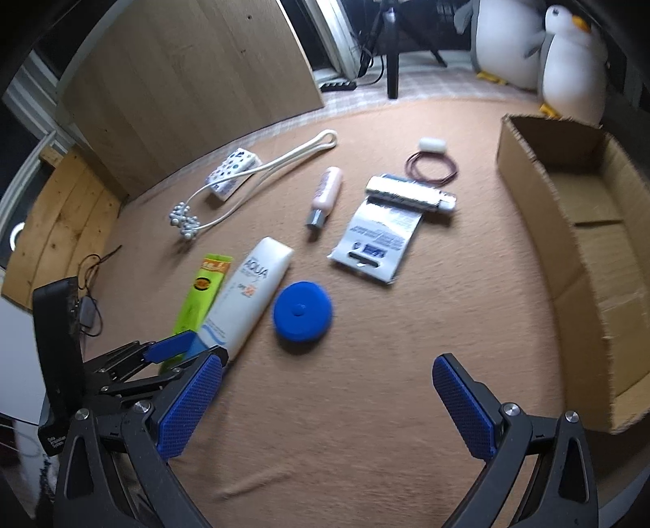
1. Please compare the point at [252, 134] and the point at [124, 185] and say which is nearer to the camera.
the point at [252, 134]
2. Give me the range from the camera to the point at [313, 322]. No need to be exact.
0.19 m
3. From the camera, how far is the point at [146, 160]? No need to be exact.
0.42 m
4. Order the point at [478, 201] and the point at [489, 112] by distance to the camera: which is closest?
the point at [478, 201]
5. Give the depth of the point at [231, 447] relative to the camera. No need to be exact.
0.18 m
